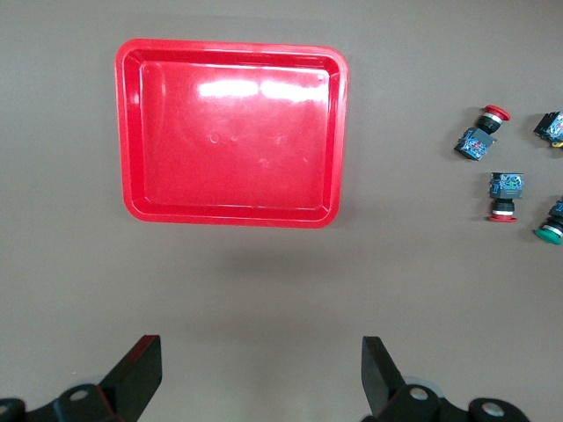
<question>Estimate the distance between the fingertips and the red tray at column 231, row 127. Reply in plain English.</question>
<answer>About 41.8 cm from the red tray.</answer>
